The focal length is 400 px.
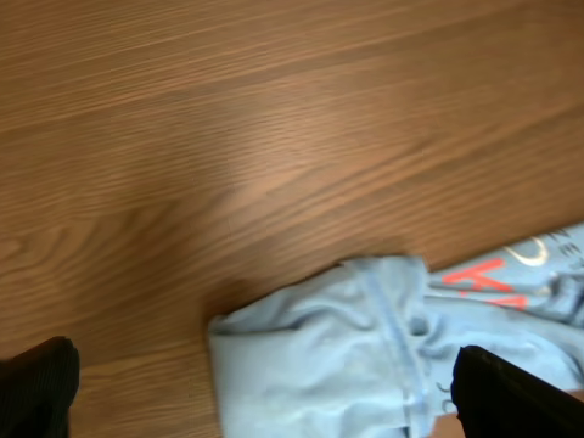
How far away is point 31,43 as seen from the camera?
0.31 metres

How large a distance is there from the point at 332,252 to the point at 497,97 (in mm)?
208

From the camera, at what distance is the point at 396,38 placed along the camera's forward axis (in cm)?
35.7

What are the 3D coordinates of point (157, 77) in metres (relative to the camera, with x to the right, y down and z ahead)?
(-0.115, -0.120, 0.329)

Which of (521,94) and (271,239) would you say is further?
(521,94)

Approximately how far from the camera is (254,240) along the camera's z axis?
347mm

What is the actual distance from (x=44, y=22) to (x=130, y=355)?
29.2 centimetres

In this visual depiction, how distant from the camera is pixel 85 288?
1.077 ft

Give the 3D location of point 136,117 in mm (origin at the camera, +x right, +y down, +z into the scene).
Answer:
(-132, -86, 328)

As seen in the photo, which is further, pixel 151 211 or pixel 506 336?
pixel 506 336

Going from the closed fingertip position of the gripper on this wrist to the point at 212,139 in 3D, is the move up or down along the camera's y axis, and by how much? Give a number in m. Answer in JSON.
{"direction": "up", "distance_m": 0.103}

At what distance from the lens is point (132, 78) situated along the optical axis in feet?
1.07

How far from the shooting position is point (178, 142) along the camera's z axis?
0.33 metres

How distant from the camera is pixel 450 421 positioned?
38.4 centimetres

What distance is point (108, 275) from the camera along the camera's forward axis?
1.085 ft

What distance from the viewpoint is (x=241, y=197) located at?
34.4 centimetres

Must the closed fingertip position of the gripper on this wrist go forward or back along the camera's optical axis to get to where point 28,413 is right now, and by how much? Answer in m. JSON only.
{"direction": "back", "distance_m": 0.020}

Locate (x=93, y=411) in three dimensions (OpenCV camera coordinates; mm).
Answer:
(-176, 170, 335)

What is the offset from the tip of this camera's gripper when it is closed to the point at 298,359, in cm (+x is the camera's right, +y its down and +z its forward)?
(1.2, 7.9, 22.3)

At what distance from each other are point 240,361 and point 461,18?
357 mm

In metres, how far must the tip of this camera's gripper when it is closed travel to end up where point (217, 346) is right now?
0.24

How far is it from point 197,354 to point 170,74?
9.62 inches

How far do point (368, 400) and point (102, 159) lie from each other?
0.30m

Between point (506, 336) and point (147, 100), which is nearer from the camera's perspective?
point (147, 100)
